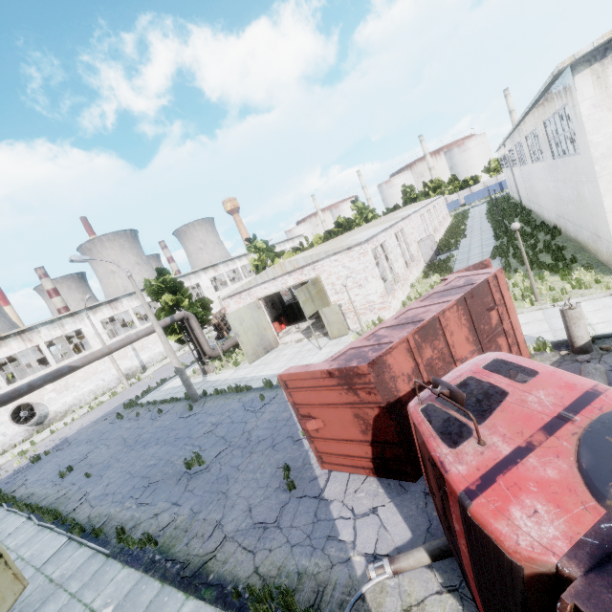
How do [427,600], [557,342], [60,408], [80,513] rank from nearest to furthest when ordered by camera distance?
[427,600]
[557,342]
[80,513]
[60,408]

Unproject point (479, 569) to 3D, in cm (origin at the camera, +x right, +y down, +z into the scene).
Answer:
(175, 266, 309)

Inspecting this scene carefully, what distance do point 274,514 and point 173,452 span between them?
7.92m

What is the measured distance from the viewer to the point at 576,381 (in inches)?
146

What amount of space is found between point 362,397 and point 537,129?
21.1 meters

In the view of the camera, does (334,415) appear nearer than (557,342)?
Yes

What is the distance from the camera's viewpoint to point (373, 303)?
61.0 feet

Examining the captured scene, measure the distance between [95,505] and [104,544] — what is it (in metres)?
3.32

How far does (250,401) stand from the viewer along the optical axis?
15484 mm

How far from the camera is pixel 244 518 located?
818 cm

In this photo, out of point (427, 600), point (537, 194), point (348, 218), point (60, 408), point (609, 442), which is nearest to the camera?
point (609, 442)

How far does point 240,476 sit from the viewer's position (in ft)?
32.8

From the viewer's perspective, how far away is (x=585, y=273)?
13.2 meters

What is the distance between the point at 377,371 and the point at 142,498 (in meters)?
10.4

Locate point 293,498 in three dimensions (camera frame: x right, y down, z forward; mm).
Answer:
(-343, 5121, 8133)

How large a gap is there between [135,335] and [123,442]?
6.50 m

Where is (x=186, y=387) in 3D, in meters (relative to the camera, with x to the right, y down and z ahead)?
(-7.33, 5.03, 18.84)

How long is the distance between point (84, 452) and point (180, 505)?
13.3m

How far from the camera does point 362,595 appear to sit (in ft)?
17.5

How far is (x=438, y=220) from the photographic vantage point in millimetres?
44781

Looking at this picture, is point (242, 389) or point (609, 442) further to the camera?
point (242, 389)

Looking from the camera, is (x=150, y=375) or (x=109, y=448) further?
(x=150, y=375)

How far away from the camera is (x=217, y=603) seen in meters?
6.28
